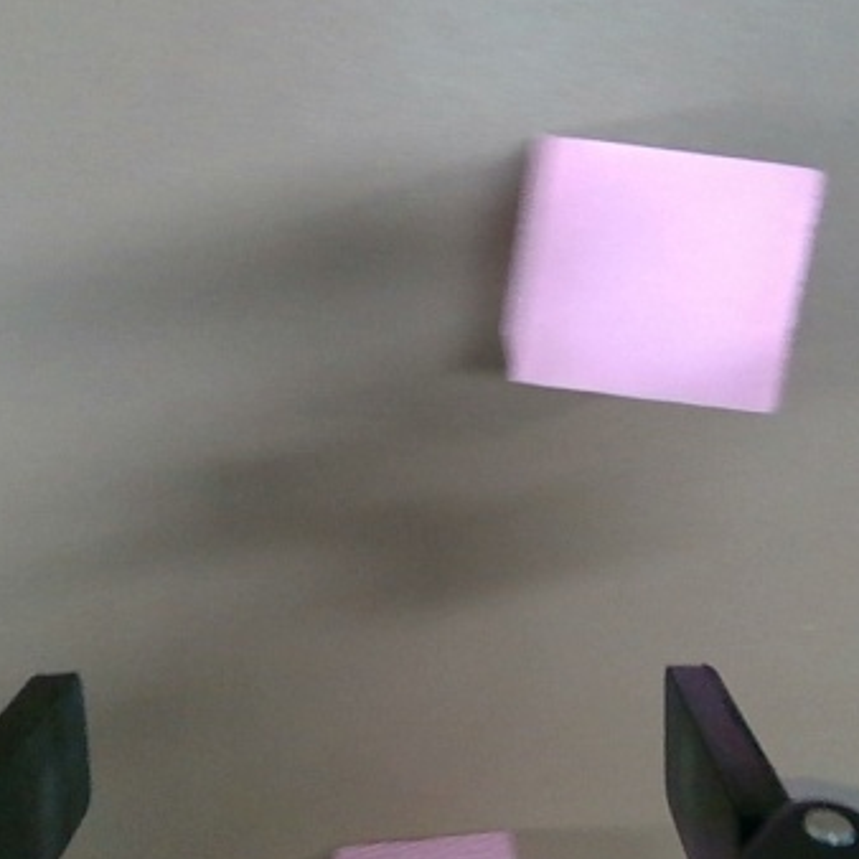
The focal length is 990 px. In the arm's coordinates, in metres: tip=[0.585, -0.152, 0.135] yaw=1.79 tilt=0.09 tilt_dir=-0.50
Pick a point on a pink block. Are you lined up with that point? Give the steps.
Pink block: at (659, 268)
Going straight down, the gripper lands at: (430, 434)
Offset right in the image: about 0.059 m
Offset up in the image: about 0.059 m
Image right, in the arm's axes = (cos(yaw), sin(yaw)) = (cos(1.79), sin(1.79)) = (-0.217, 0.976)
Image up, in the arm's axes = (-sin(yaw), cos(yaw)) = (-0.976, -0.217)
Move = offset right * image right + offset up * image up = 0.059 * (-0.217, 0.976) + 0.059 * (-0.976, -0.217) = (-0.070, 0.045) m
Goal = tip + move = (0.585, -0.152) + (-0.070, 0.045) = (0.515, -0.107) m
Distance to move = sqrt((-0.070)^2 + 0.045^2) = 0.083 m
Lined up (within 0.02 m)? 0.083 >= 0.02, so no
